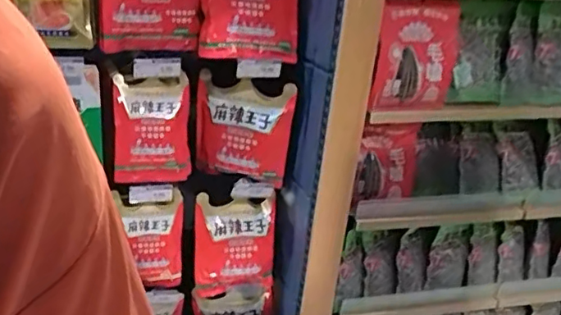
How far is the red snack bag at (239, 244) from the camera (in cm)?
154.1
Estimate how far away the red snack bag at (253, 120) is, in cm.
141.5
